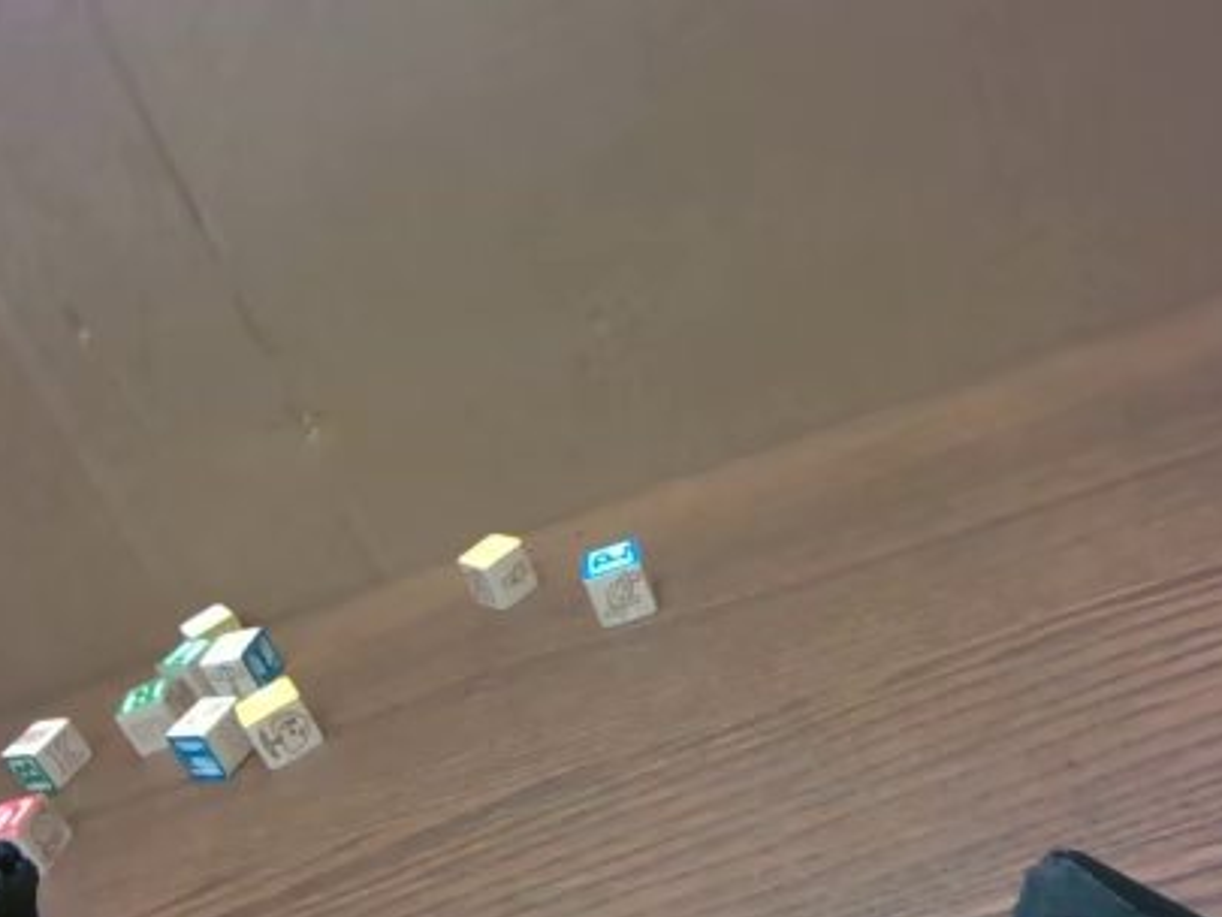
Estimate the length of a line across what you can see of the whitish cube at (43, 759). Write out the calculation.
Physical size ~ 4.1 cm
Edge pixels: (20, 783), (73, 730)
Apparent size = sqrt((73 - 20)**2 + (783 - 730)**2) = 75 px
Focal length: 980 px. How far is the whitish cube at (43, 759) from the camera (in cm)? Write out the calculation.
Distance = focal length * physical size / apparent size = 980 * 4.1 / 75 = 53.6 cm
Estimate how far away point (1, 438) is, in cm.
63.0
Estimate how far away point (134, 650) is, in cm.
70.6
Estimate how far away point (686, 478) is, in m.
0.62
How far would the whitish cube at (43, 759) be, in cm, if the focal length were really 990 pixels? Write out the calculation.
Distance = focal length * physical size / apparent size = 990 * 4.1 / 75 = 54.1 cm
